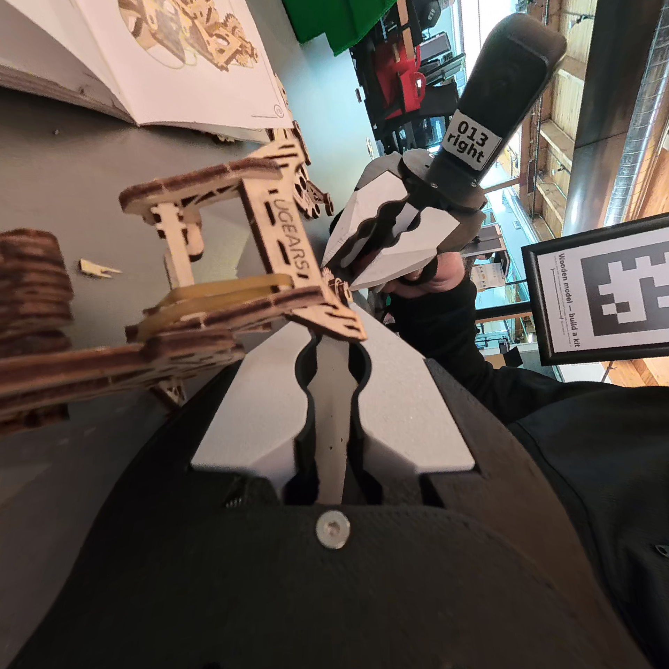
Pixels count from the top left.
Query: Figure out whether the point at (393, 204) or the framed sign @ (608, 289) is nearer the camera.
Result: point at (393, 204)
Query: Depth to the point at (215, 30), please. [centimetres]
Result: 12.6
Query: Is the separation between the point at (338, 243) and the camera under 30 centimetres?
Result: Yes
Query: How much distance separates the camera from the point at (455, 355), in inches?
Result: 14.5
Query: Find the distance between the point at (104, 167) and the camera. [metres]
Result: 0.089
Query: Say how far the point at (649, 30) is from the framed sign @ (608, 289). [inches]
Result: 167.5
